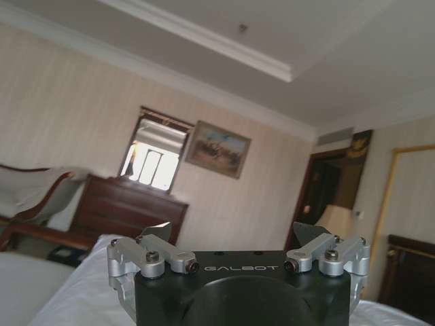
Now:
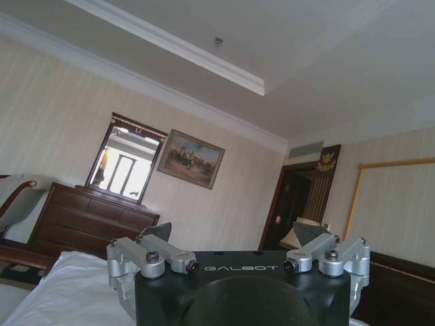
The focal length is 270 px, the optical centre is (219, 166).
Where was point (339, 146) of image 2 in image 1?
[371, 131]
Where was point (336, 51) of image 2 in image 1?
[367, 30]
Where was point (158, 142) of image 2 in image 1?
[184, 135]
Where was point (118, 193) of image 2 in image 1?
[148, 184]
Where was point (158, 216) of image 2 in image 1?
[187, 205]
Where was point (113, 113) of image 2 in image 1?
[141, 107]
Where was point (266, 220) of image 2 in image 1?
[294, 209]
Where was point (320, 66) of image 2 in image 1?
[350, 46]
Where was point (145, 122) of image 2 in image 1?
[172, 114]
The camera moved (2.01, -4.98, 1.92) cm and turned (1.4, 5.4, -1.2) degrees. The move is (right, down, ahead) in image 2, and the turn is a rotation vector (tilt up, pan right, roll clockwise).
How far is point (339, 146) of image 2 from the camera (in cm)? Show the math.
Same point in image 1: (371, 131)
Lens distortion: small
With the camera's turn undone = (371, 131) rotated by (-1.4, -5.4, 1.2) degrees = (339, 142)
Shift in y = 142 − 146 = -4 px, too small to triangulate
Depth by eye ≈ 299.5 cm
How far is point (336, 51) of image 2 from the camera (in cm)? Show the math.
Same point in image 1: (367, 30)
Lens distortion: small
With the camera's turn undone = (367, 30) rotated by (-1.4, -5.4, 1.2) degrees = (337, 47)
Shift in y = 47 − 51 = -4 px, too small to triangulate
Depth by eye ≈ 201.4 cm
